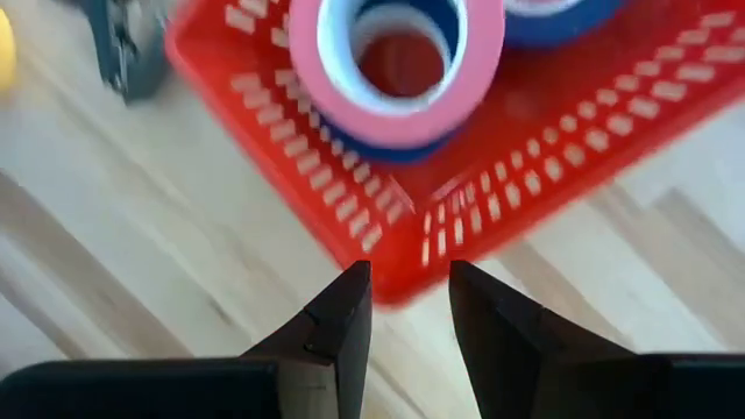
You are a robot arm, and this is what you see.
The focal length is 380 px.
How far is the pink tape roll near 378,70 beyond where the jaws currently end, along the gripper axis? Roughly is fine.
The pink tape roll near 378,70: 7 cm.

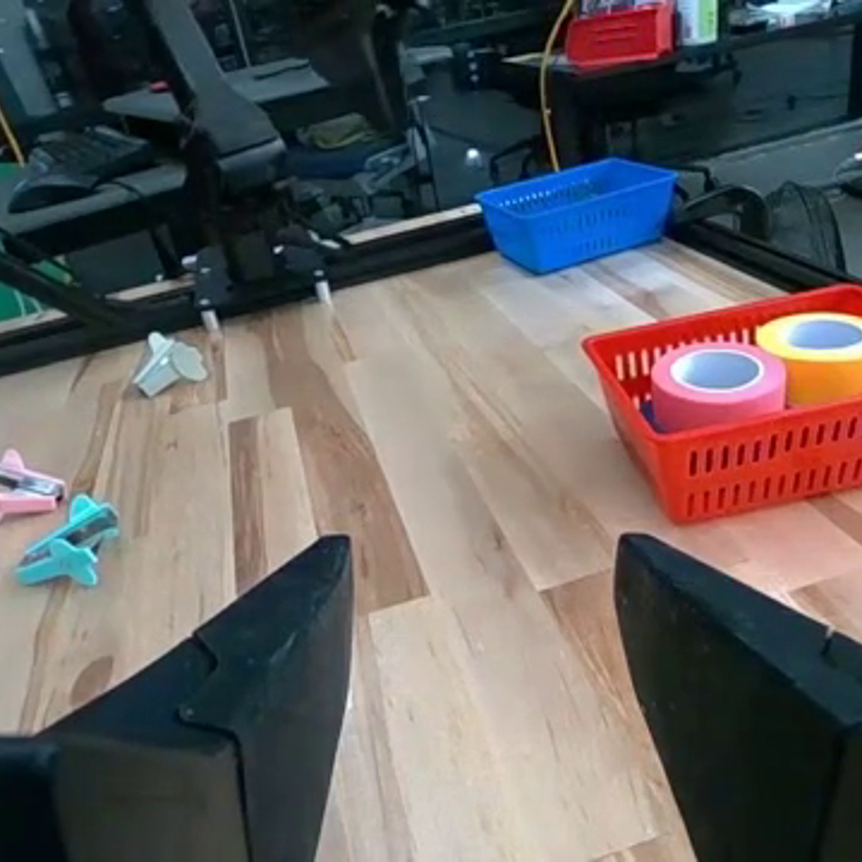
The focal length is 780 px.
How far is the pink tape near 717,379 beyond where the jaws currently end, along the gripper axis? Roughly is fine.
The pink tape near 717,379: 26 cm.

